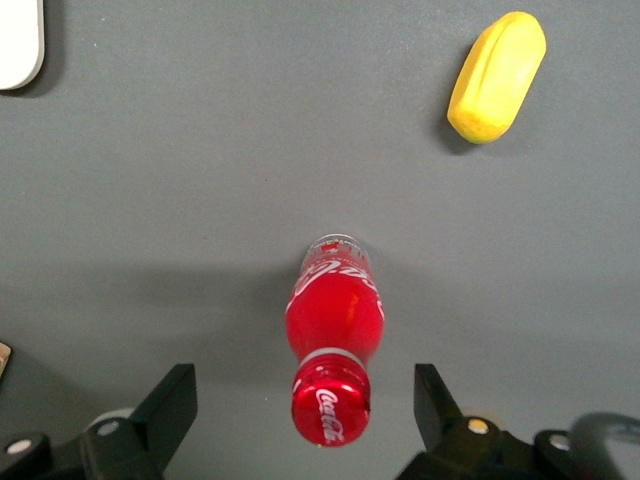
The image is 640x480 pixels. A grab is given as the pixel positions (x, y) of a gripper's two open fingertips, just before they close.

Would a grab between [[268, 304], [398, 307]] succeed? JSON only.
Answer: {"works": false, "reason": "slips"}

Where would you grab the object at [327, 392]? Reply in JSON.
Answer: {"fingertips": [[269, 346], [396, 347]]}

